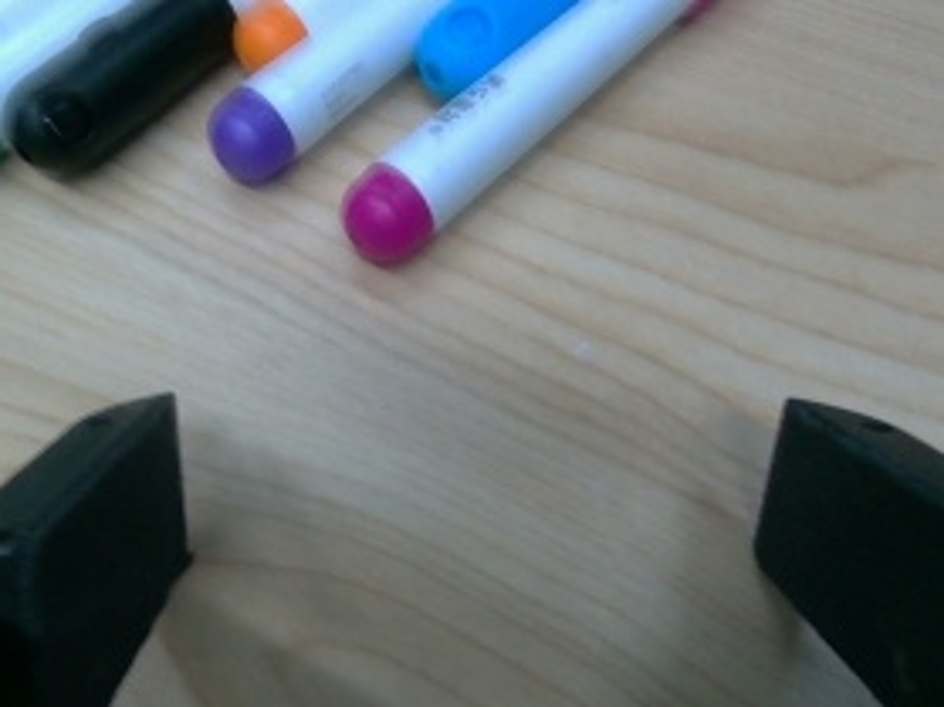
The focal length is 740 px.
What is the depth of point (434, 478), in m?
0.108
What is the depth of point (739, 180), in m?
0.134
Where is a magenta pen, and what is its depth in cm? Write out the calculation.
Location: (387, 211)
Opposite edges: (489, 74), (542, 136)
Size in the image = √((542 - 489)² + (136 - 74)²) = 82 px
Actual size ≈ 1.4 cm
Depth = focal length · actual size / size in the image = 740 · 1.4 / 82 = 12.6 cm
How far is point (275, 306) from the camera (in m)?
0.122
